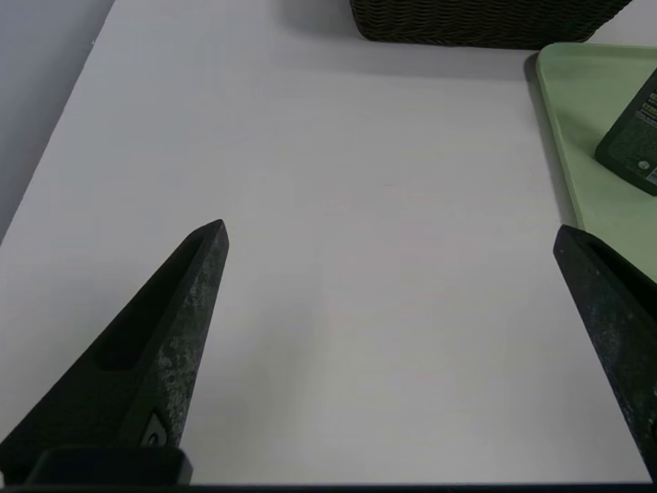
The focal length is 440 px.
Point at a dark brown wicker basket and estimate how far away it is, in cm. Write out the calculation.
Pixel: (525, 24)
Endpoints: (357, 24), (601, 24)
Span in the image = 601 - 357 = 244 px
Actual span ≈ 22.9 cm
Depth = focal length × actual span / span in the image = 440 × 22.9 / 244 = 41.3 cm
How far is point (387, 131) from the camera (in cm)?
38.0
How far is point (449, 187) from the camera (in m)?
0.353
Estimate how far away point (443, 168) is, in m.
0.362
